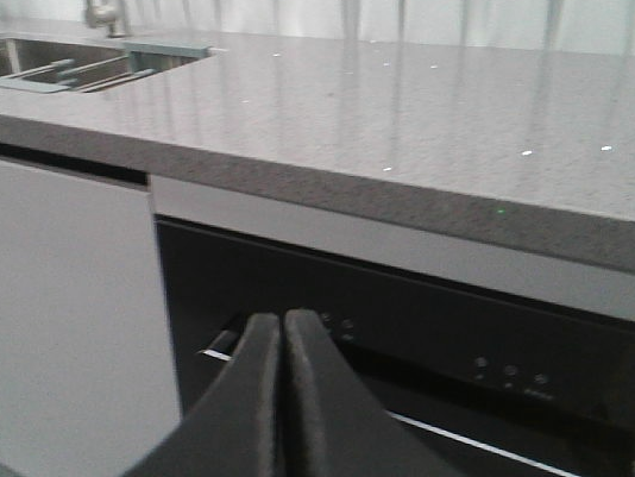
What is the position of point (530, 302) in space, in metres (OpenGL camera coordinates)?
(0.176, -0.052, -0.506)

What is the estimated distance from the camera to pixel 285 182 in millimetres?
548

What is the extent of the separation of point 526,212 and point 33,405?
853mm

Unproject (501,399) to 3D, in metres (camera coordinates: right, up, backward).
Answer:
(0.165, -0.144, -0.556)

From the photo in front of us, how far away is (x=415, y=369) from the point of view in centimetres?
58.2

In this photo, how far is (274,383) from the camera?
0.09 m

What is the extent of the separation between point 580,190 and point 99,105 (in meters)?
0.56

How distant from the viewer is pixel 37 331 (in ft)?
2.82

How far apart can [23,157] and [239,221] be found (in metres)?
0.32

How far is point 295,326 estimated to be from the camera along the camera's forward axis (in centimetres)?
11.1

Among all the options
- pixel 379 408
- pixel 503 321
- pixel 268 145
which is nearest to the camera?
pixel 379 408

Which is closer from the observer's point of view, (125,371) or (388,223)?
(388,223)

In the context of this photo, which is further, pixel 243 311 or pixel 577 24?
pixel 577 24

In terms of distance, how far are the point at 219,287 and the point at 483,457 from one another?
1.015ft

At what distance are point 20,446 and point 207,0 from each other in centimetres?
95.3

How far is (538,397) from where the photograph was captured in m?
0.54

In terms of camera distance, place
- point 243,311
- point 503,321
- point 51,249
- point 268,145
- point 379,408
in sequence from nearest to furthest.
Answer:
point 379,408 → point 503,321 → point 268,145 → point 243,311 → point 51,249

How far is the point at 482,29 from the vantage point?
1008 millimetres

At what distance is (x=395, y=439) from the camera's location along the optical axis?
0.07 metres

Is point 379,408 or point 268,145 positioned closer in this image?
point 379,408

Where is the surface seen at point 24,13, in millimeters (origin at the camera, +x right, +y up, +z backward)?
(-762, 585, -1470)

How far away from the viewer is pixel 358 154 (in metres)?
0.56

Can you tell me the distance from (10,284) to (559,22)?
0.94m
